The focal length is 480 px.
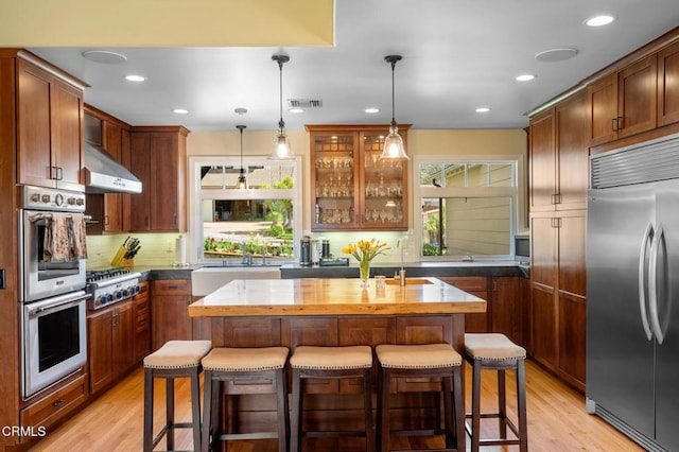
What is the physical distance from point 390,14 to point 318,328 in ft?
6.09

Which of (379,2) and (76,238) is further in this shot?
(76,238)

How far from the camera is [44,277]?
3.21 meters

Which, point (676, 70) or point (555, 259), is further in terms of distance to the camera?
point (555, 259)

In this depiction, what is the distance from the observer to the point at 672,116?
279 centimetres

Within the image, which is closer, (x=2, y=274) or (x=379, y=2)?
(x=379, y=2)

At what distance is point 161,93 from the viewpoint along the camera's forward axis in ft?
13.4

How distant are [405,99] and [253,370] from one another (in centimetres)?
288

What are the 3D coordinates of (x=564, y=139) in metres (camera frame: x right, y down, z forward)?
(1.96, -0.75, 4.14)

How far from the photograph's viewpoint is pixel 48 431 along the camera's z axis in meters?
3.31

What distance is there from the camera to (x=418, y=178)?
5.78m

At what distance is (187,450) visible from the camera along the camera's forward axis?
2.94 metres

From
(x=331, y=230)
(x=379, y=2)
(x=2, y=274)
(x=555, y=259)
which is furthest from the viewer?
(x=331, y=230)

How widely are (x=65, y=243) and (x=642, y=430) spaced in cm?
397

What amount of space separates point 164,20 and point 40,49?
121 centimetres

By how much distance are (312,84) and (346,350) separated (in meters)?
2.23

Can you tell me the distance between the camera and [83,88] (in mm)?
3814

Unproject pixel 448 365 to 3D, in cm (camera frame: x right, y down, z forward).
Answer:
(58, 75, 254)

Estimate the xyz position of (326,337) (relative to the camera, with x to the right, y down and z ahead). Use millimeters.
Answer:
(-81, 684, 2902)

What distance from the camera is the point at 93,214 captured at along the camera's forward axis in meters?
4.80

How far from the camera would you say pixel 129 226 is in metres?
5.37

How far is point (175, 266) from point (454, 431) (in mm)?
3698

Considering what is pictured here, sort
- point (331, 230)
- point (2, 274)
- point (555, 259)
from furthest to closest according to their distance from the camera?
point (331, 230)
point (555, 259)
point (2, 274)
